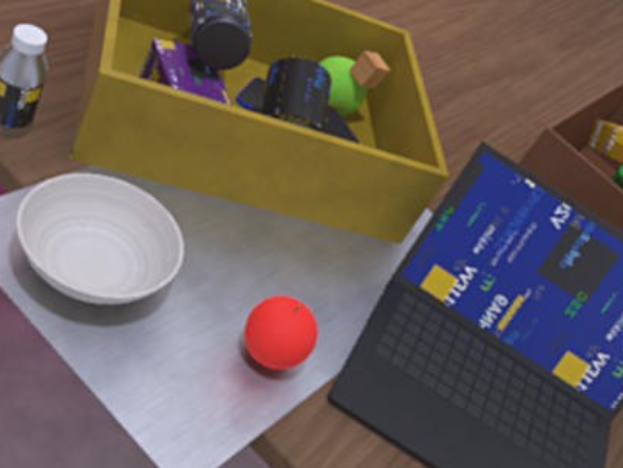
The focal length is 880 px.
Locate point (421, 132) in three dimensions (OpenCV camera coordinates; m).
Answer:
(0.135, -0.126, 1.073)

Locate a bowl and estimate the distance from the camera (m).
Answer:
(99,238), 0.878 m

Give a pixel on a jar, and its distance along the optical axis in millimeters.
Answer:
[220, 20], 965 millimeters

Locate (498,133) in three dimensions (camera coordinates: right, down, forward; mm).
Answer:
(297, -160, 1374)

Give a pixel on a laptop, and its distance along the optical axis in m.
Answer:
[515, 348], 1.001 m

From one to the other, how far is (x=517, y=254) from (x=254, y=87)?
41.4 cm

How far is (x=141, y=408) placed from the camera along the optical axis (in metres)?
0.772

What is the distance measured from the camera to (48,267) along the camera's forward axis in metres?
0.825

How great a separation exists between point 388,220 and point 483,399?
0.793 ft

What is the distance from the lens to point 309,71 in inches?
40.48

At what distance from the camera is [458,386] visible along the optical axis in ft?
3.056

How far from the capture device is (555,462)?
0.917m

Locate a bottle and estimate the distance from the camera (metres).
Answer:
(17,84), 0.877 metres

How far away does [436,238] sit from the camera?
0.993 meters

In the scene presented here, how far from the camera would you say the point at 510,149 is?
135.7 centimetres

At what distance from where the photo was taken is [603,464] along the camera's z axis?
0.945 m
